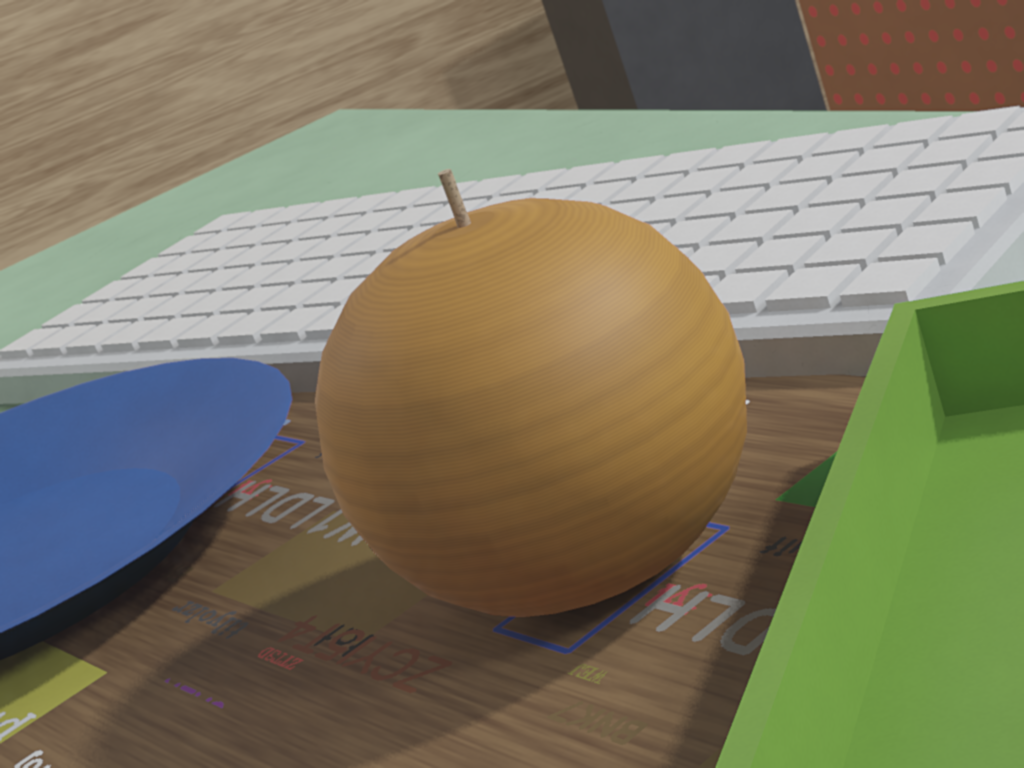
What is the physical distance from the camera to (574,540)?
11.49 inches

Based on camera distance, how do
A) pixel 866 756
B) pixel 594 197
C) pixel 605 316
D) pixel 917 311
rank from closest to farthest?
pixel 866 756 → pixel 605 316 → pixel 917 311 → pixel 594 197

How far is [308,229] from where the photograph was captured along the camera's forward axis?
0.60 meters

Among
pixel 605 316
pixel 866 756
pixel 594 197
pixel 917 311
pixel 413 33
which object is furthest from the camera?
pixel 413 33

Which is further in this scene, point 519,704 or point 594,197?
point 594,197

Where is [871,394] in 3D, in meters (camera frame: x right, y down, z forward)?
(0.062, 0.002, 0.303)

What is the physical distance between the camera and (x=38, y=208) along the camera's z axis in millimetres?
3014

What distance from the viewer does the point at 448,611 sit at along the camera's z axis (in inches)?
13.44

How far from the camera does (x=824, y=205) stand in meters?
0.44

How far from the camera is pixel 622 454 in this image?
28.8cm

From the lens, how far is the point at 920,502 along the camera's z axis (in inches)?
12.24

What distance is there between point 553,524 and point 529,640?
0.128 feet

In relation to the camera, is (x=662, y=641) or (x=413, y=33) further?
(x=413, y=33)

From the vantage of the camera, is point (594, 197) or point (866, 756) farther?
point (594, 197)

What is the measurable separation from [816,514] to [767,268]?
0.496ft

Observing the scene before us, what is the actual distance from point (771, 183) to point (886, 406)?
0.595 feet

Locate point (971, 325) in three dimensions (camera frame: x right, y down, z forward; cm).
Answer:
(8.5, -1.1, 32.7)

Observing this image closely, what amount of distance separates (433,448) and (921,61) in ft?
2.49

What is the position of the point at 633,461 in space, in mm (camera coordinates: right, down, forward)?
(20, 13, 289)

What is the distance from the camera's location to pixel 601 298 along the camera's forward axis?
0.953 feet

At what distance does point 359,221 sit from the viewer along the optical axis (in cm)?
58.7

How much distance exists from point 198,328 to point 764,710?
33.7 centimetres

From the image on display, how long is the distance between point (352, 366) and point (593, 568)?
0.05m
